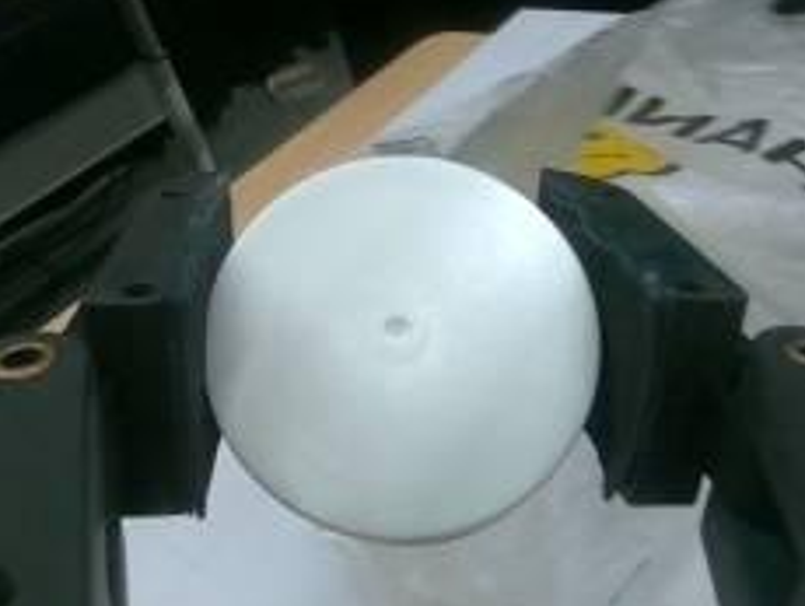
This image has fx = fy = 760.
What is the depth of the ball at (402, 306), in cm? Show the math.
Physical span ≈ 4.5 cm
Opposite edges: (402, 159), (402, 541)
Span in the image = 541 - 159 = 382 px
Distance = focal length × physical span / span in the image = 760 × 4.5 / 382 = 9.0 cm
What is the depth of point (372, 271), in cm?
8.9
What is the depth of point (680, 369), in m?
0.079
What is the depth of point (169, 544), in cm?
30.8
